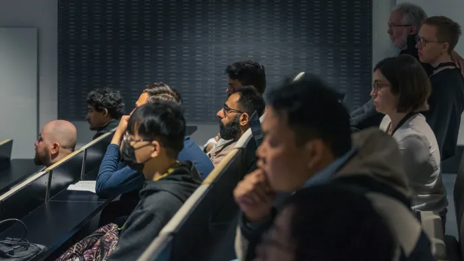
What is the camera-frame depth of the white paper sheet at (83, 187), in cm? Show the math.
Edges: (67, 188), (95, 191)
Actual size across the line of sight: about 17.8 cm
Size in the image = sqrt((95 - 67)^2 + (191 - 188)^2) = 28 px
Focal length: about 1230 px
Depth = focal length * actual size / size in the image = 1230 * 17.8 / 28 = 781.9 cm
